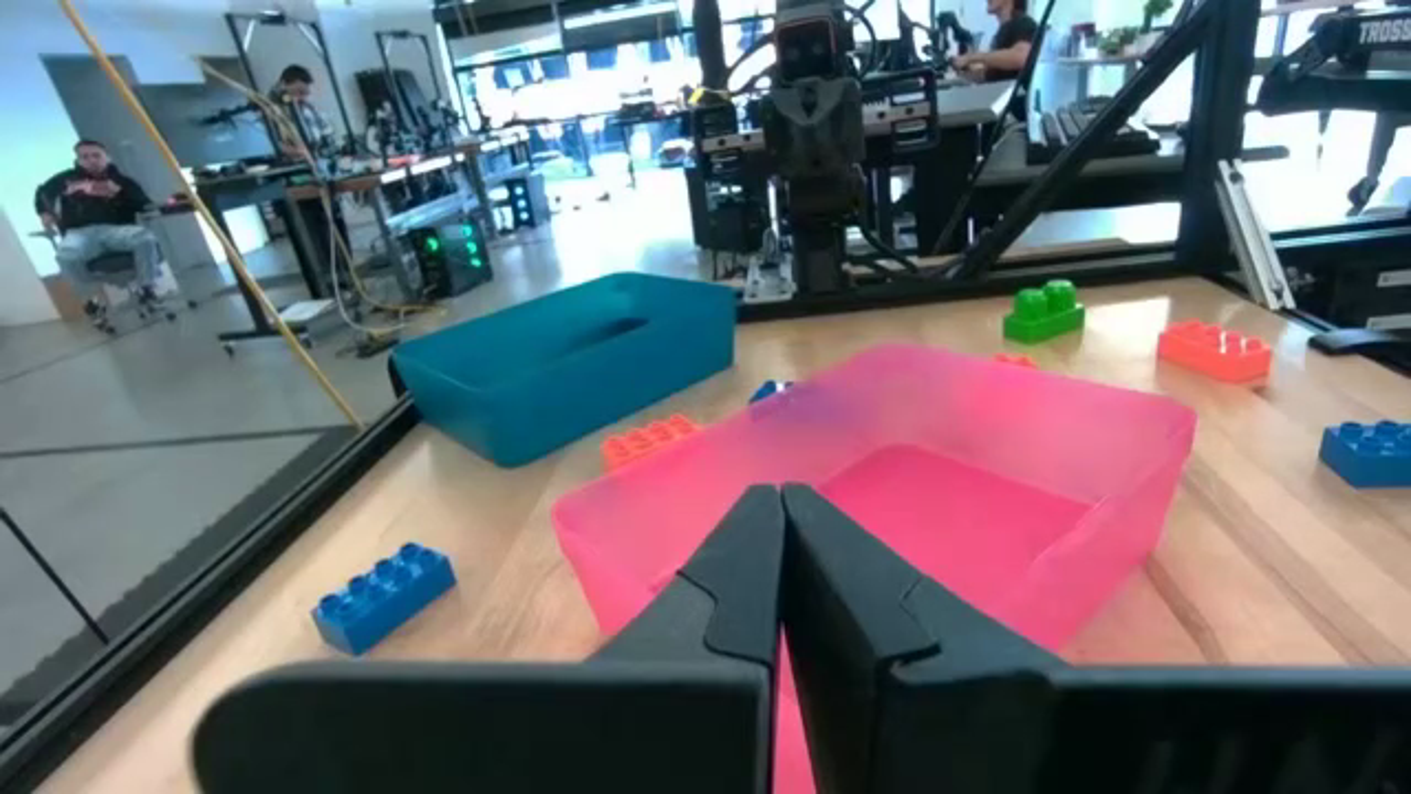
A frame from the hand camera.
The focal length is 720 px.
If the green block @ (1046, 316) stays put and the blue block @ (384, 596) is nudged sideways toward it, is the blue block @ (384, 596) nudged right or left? Right.
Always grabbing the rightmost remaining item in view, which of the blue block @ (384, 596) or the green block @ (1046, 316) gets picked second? The blue block.
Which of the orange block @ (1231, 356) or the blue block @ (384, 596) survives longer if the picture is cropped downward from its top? The blue block.
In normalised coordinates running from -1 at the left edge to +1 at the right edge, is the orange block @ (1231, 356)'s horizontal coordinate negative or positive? Positive.
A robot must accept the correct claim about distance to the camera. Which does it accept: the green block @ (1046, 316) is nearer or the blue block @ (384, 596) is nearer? The blue block is nearer.
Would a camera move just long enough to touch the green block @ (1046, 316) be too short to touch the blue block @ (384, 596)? No.
